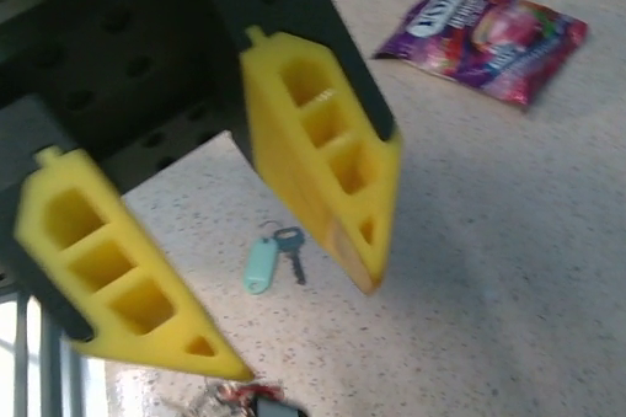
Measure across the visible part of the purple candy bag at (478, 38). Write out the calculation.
Actual span ≈ 15.7 cm
Opposite edges: (407, 14), (561, 66)
Span in pixels = √((561 − 407)² + (66 − 14)²) = 163 px
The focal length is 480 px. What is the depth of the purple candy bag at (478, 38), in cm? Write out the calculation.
Distance = focal length × actual span ÷ span in pixels = 480 × 15.7 ÷ 163 = 46.2 cm
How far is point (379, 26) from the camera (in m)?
0.502
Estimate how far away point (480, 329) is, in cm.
33.9
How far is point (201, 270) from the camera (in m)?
0.375
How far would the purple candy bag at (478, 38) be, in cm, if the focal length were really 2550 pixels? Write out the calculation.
Distance = focal length × actual span ÷ span in pixels = 2550 × 15.7 ÷ 163 = 245.6 cm
